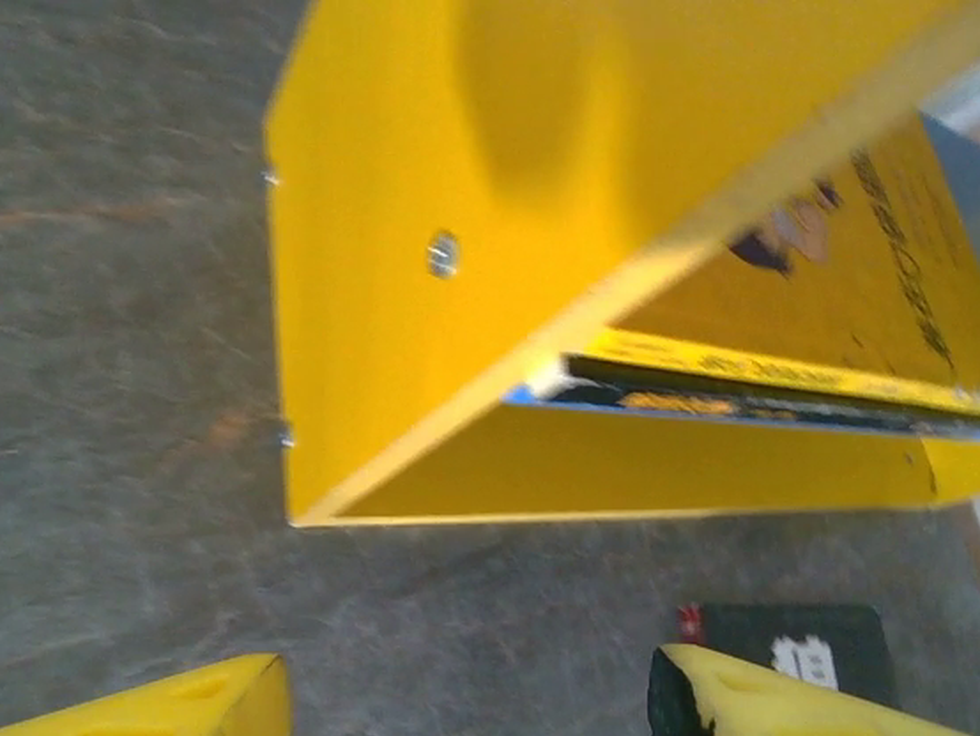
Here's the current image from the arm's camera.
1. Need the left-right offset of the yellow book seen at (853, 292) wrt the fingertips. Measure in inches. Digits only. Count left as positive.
-5
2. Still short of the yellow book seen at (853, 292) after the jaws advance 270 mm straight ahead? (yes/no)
No.
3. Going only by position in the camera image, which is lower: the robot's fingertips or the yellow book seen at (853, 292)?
The robot's fingertips.
